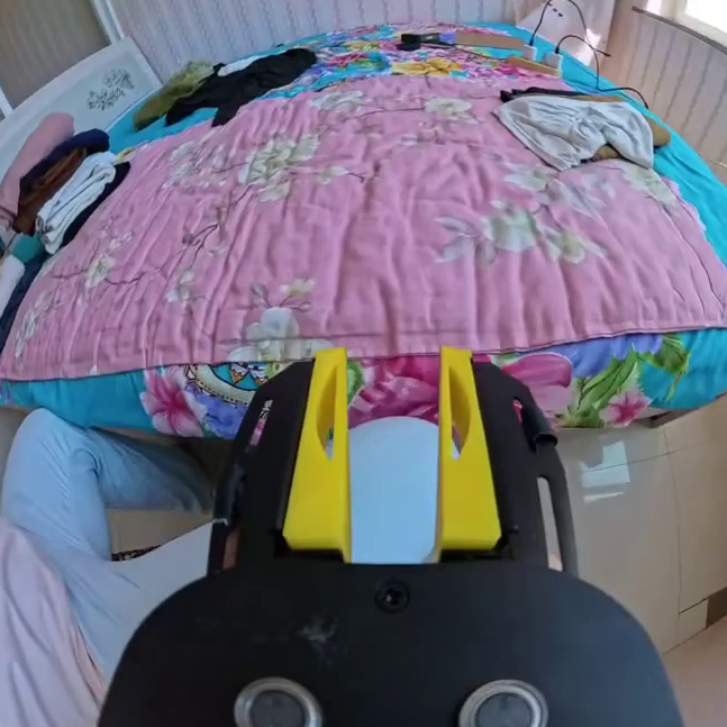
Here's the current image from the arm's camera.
Prompt: Work out how far the point at (359,288) is from the camera's viewpoint. In cm, please.
Response: 33.2 cm.

Prompt: depth of the point at (599,303)
In cm, please.
Response: 26.6 cm.

Prompt: Let me know the depth of the point at (233,339). In cm, please.
Response: 34.6 cm.

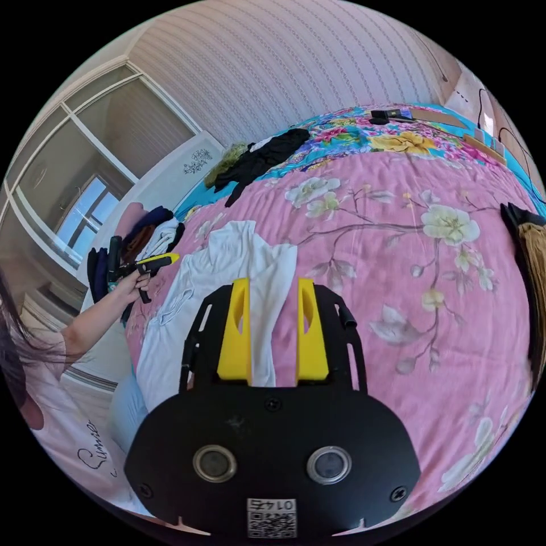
Prompt: Work out how far the point at (363,399) is from the camera's viewpoint. In cm, please.
Response: 4.3 cm.

Prompt: depth of the point at (344,191)
In cm, please.
Response: 24.1 cm.

Prompt: Let me know the depth of the point at (286,153). In cm, please.
Response: 53.1 cm.

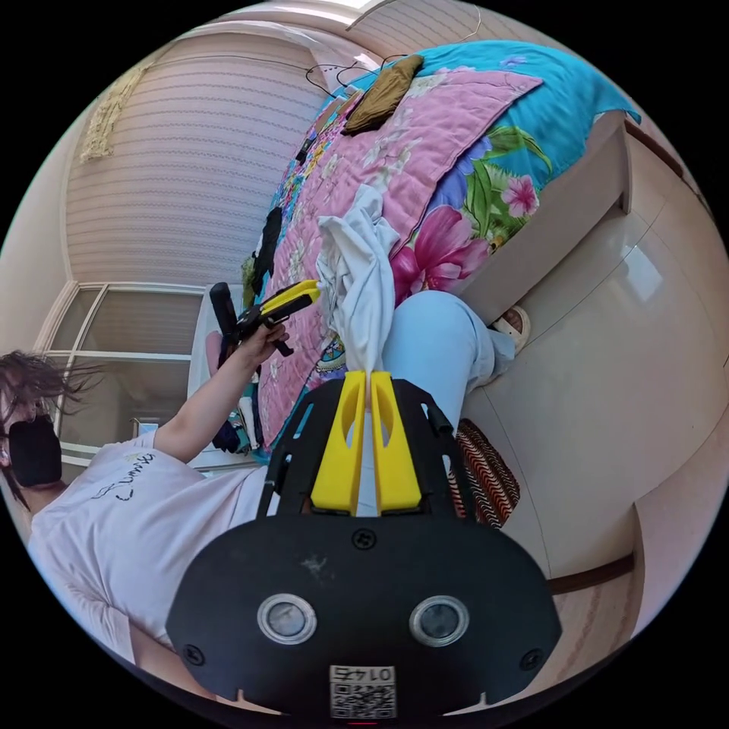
Prompt: Work out how far the point at (550,386) is from the camera's viewpoint. In cm, please.
Response: 48.8 cm.

Prompt: depth of the point at (307,198)
In cm, please.
Response: 59.5 cm.

Prompt: Let me know the depth of the point at (284,298). In cm, please.
Response: 33.7 cm.

